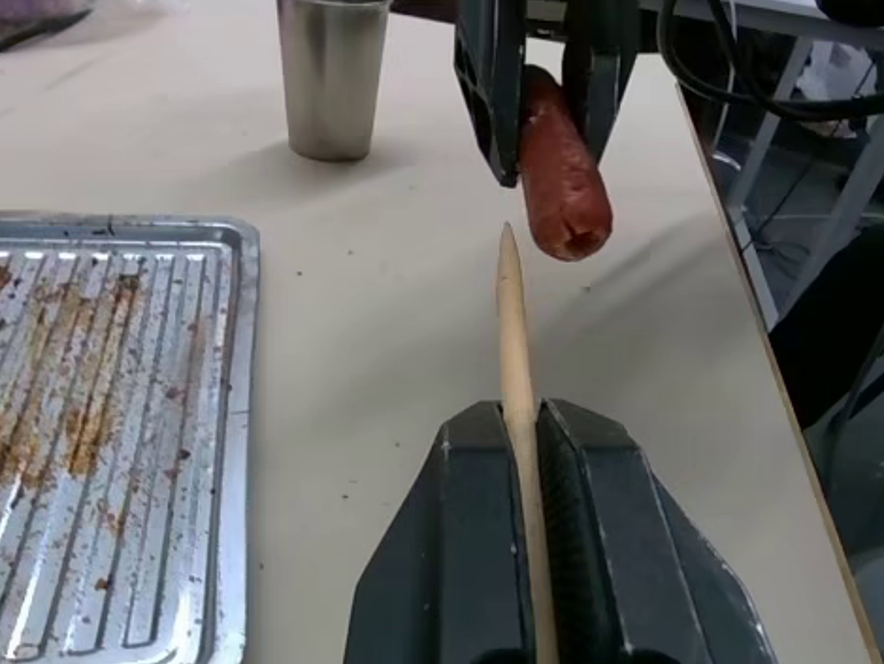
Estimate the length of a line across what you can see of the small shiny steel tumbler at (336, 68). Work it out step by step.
Physical size ≈ 5.1 cm
Endpoints: (282, 61), (379, 74)
Size in pixels = sqrt((379 - 282)^2 + (74 - 61)^2) = 98 px
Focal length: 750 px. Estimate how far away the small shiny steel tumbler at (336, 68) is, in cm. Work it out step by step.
Depth = focal length * physical size / size in pixels = 750 * 5.1 / 98 = 39.0 cm
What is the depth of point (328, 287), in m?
0.317
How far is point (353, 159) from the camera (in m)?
0.423
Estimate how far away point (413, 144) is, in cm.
44.7
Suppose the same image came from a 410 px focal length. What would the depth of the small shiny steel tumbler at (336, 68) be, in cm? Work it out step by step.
Depth = focal length * physical size / size in pixels = 410 * 5.1 / 98 = 21.3 cm
